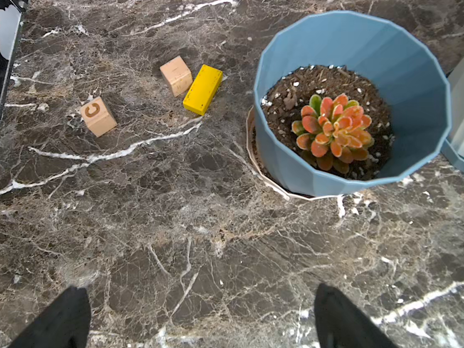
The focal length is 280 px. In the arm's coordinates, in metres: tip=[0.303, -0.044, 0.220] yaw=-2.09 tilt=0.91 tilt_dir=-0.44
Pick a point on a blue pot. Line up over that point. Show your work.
Blue pot: pixel (352, 41)
Going straight down, the gripper lands at: (221, 285)
Offset right in the picture ≈ 0.127 m
Offset up in the picture ≈ 0.185 m
Picture right, in the arm's axes = (cos(yaw), sin(yaw)) = (cos(-2.09), sin(-2.09)) = (-0.496, -0.868)
Picture up, in the arm's axes = (-sin(yaw), cos(yaw)) = (0.868, -0.496)
Move = offset right * picture right + offset up * picture up = 0.127 * (-0.496, -0.868) + 0.185 * (0.868, -0.496) = (0.098, -0.202) m
Target = tip + move = (0.303, -0.044) + (0.098, -0.202) = (0.401, -0.246) m
Distance to move = sqrt(0.098^2 + (-0.202)^2) = 0.225 m
Already lined up (within 0.02 m)? 0.225 >= 0.02, so no
